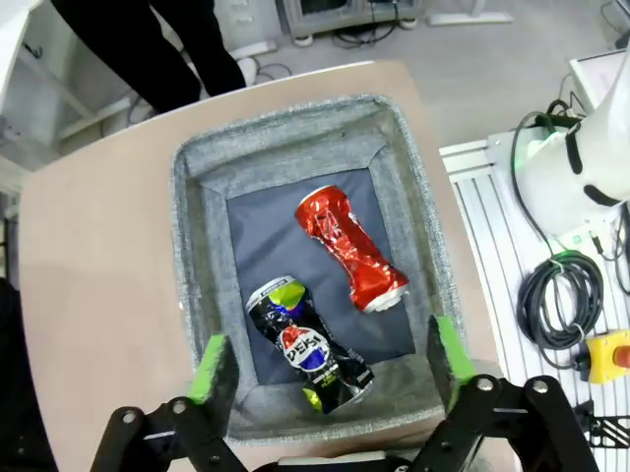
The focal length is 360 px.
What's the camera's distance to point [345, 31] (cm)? Approximately 146.6 centimetres
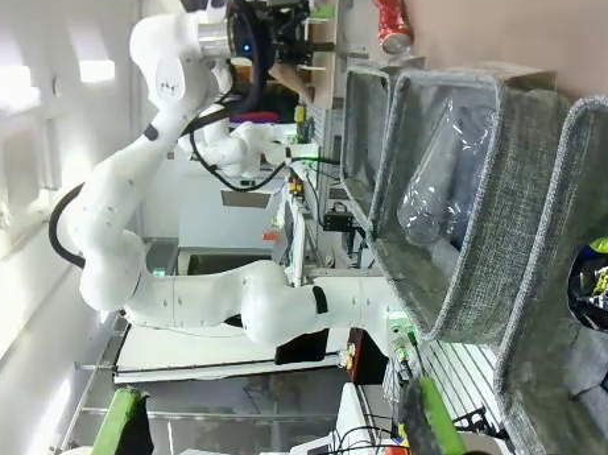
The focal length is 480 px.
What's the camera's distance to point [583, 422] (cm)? Approximately 29.3 centimetres
